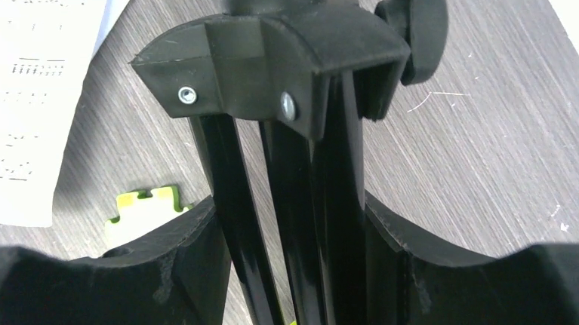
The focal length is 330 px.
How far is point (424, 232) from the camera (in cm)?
9.1
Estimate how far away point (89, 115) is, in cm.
23.2
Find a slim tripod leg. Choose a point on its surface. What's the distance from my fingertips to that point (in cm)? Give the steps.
Where the fingertips would meet: at (293, 193), depth ≈ 14.9 cm
Slim tripod leg: at (213, 127), depth ≈ 9.3 cm
Forward = object depth - fingertip depth = 9.3 - 14.9 = -5.6 cm
Right of the fingertips ≈ -2.2 cm
Down from the fingertips ≈ -2.6 cm
Total distance = √(forward² + right² + down²) = √((-5.6)² + (-2.2)² + (-2.6)²) = 6.6 cm
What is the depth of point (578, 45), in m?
0.311
